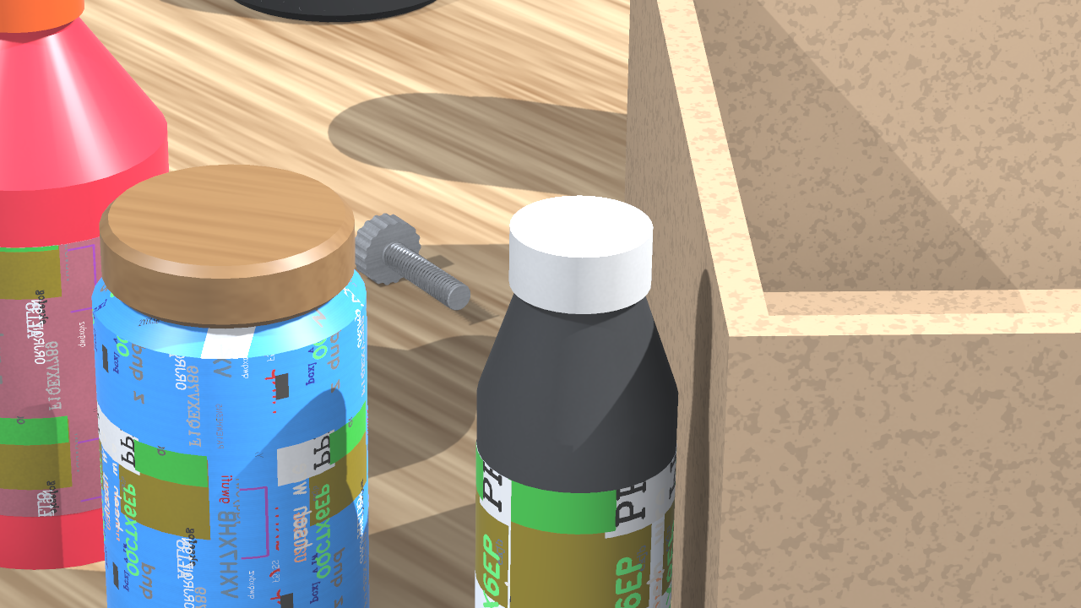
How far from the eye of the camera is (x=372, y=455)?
2.909 ft

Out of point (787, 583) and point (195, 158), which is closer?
point (787, 583)

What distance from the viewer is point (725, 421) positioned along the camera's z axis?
2.290 feet

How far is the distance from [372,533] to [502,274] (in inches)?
5.87

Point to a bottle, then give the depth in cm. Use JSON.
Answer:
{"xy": [577, 419], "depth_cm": 71.2}

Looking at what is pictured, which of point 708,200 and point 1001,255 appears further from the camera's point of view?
point 1001,255

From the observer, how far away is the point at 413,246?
97.4cm

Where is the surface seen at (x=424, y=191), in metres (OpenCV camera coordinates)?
(-0.035, -0.034, 1.031)

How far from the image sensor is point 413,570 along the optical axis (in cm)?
83.6

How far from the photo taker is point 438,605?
2.698 ft

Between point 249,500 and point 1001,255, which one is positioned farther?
point 1001,255

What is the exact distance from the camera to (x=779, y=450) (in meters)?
0.702

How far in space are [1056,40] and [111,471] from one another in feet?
1.030

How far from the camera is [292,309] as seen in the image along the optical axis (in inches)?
28.98

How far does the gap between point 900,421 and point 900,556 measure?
32 millimetres

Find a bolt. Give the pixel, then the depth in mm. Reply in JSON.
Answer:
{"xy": [400, 258], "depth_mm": 963}

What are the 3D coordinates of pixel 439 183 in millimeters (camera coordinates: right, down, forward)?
(-31, -36, 1036)

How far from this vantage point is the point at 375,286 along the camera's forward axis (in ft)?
3.194

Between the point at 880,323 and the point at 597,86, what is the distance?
1.375 ft
